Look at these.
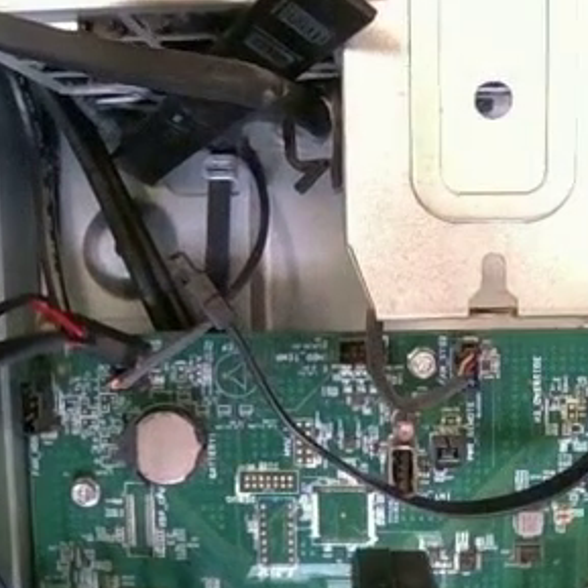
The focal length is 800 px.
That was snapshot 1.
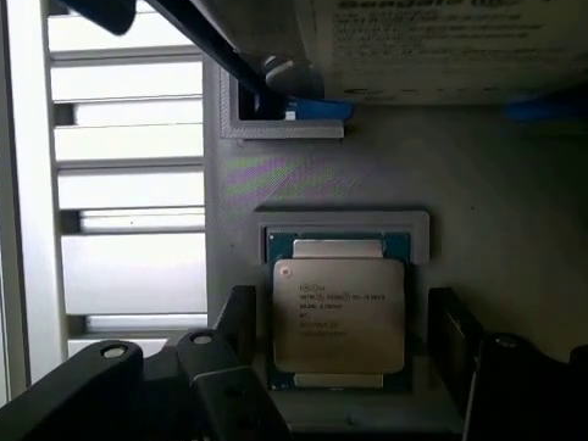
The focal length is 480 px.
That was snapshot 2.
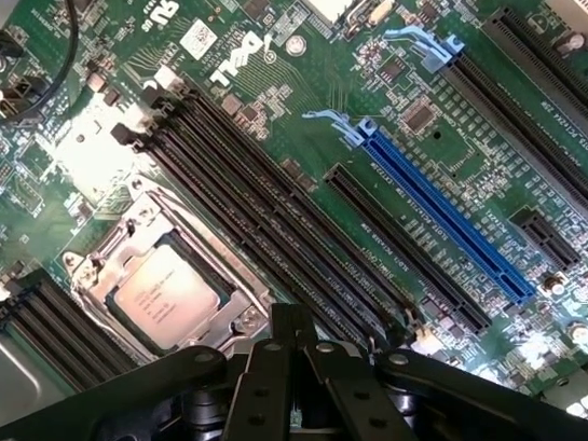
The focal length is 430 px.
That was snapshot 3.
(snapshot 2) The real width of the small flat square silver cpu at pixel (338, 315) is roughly 42 millimeters.
